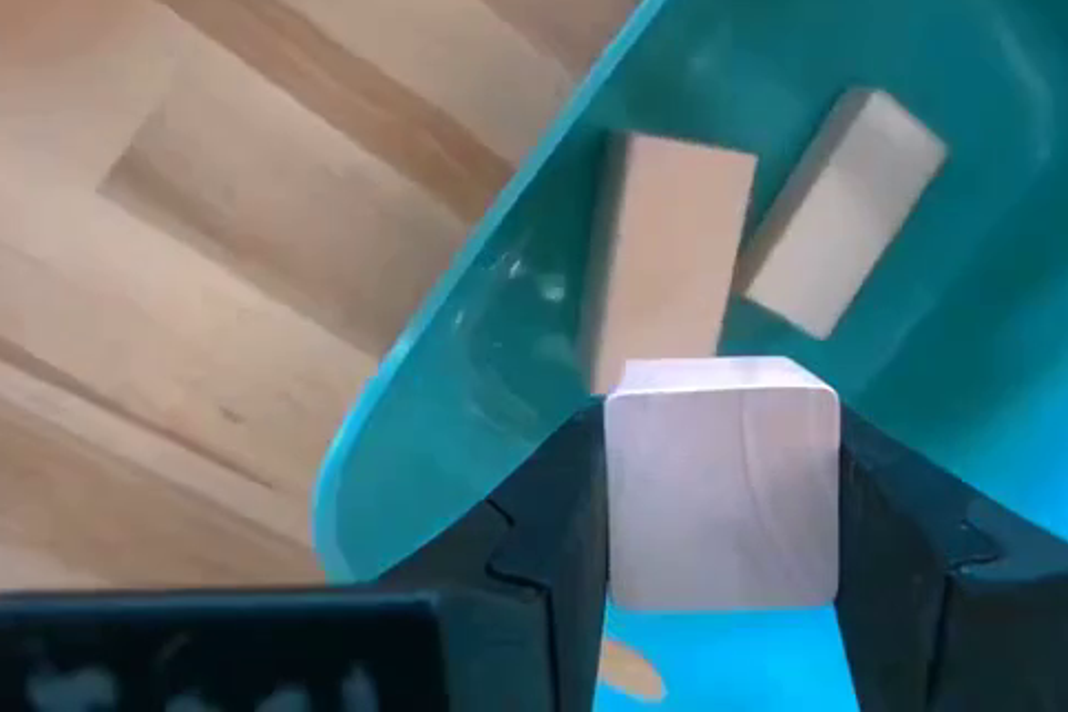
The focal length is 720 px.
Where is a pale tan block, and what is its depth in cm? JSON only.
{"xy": [874, 158], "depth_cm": 18.5}
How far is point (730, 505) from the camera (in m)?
0.092
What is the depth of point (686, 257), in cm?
16.5
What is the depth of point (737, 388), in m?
0.092
